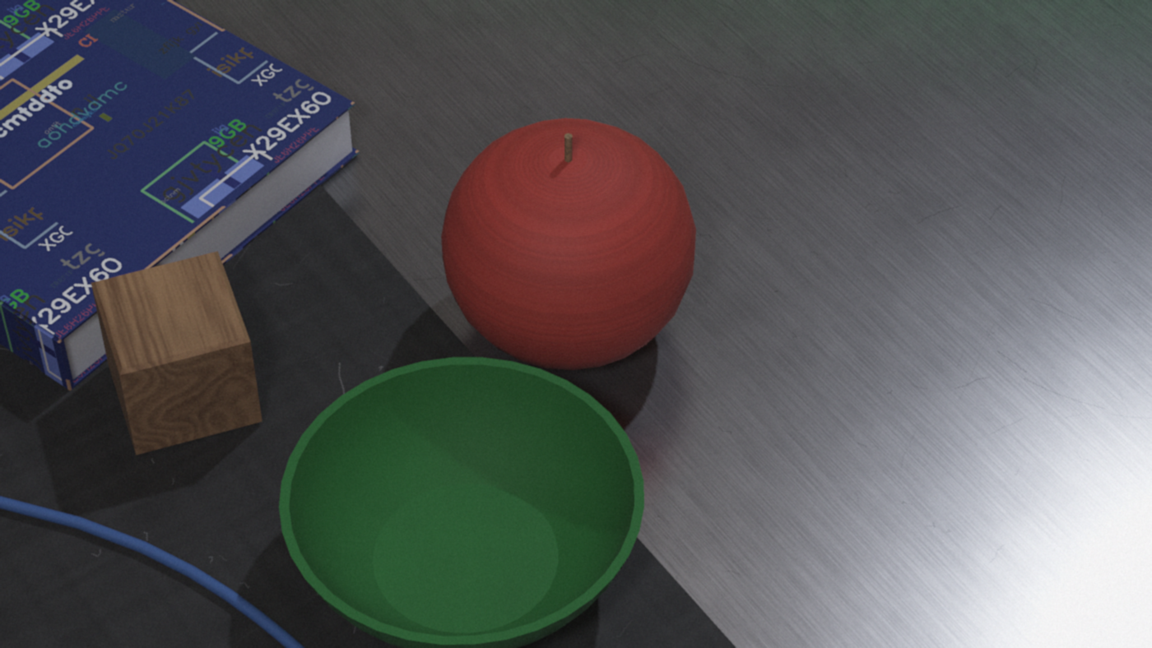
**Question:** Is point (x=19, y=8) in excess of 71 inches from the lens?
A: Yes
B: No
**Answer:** B

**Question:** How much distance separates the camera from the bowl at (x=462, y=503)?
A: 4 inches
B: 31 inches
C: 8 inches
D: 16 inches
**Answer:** B

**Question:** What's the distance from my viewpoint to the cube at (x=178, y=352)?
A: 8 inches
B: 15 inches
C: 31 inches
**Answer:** C

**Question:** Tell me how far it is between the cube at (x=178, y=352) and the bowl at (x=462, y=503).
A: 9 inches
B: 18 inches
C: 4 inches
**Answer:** C

